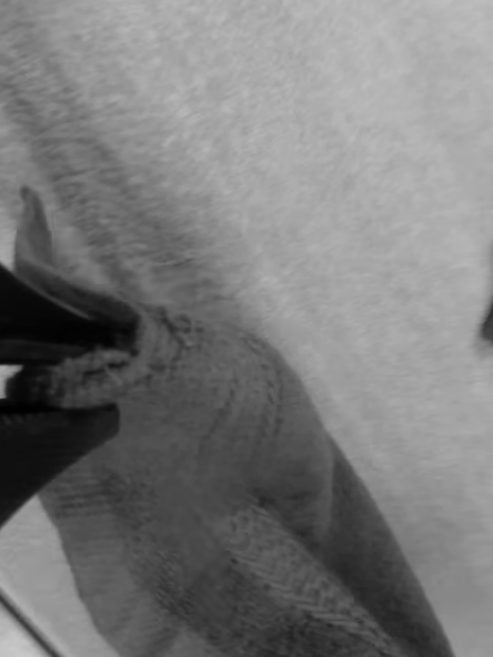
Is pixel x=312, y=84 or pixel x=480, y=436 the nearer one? pixel x=312, y=84
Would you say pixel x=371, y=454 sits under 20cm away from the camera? no
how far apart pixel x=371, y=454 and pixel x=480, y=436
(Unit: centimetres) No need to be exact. 9cm
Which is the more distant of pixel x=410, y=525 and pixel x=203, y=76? pixel x=410, y=525
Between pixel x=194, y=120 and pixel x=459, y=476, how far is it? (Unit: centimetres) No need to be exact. 31cm
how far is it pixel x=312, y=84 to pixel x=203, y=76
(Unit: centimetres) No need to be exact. 7cm
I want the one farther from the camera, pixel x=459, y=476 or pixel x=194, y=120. pixel x=459, y=476
